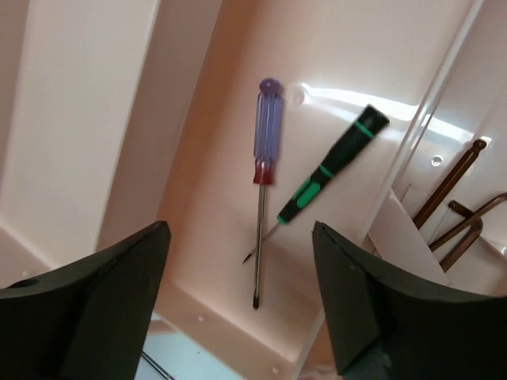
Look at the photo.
| sideways alignment to the slim green-handled screwdriver at <372, 120> | Right: 78 mm |
| forward gap from the jaw tips along the gripper's axis to the slim green-handled screwdriver at <372, 120> | 72 mm |
